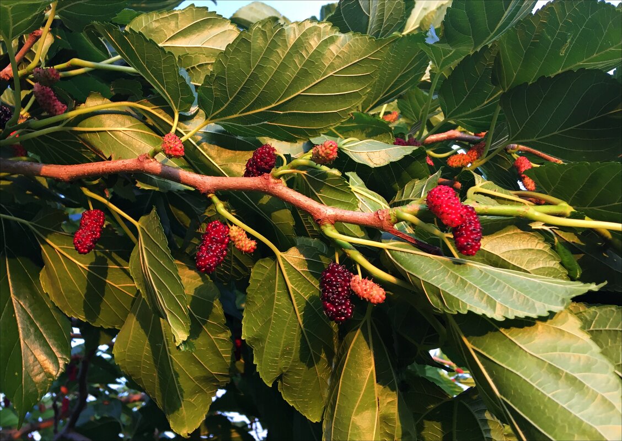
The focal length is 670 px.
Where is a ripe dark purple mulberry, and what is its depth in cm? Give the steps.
Pixel: (336, 292)
Opposite edges: (333, 262), (339, 322)
Size in pixels = √((339 − 333)² + (322 − 262)²) = 60 px
Real size ≈ 2.6 cm
Distance from the camera = focal length × real size / size in pixels = 670 × 2.6 / 60 = 29.0 cm
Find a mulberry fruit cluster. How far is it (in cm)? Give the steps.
Pixel: (456, 218)
Opposite edges: (435, 187), (478, 249)
Size in pixels = √((478 − 435)² + (249 − 187)²) = 75 px
Real size ≈ 3.0 cm
Distance from the camera = focal length × real size / size in pixels = 670 × 3.0 / 75 = 26.8 cm
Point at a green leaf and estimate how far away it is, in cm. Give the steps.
Pixel: (483, 285)
Opposite edges: (392, 261), (597, 289)
Size in pixels = √((597 − 392)² + (289 − 261)²) = 207 px
Real size ≈ 8.2 cm
Distance from the camera = focal length × real size / size in pixels = 670 × 8.2 / 207 = 26.5 cm
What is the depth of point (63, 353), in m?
0.381
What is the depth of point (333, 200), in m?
0.318
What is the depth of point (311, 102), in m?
0.319
